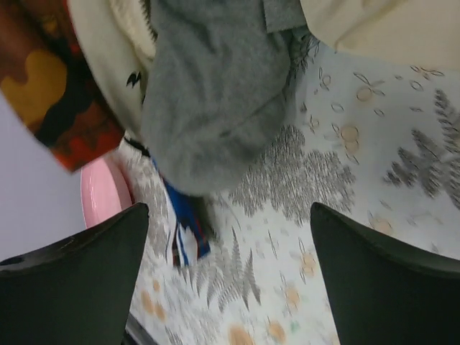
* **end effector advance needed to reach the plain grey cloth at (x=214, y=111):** 0.071 m.
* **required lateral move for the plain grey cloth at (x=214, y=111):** Left.
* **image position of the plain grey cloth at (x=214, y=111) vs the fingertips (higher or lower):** Higher.
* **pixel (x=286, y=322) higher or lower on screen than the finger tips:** Lower.
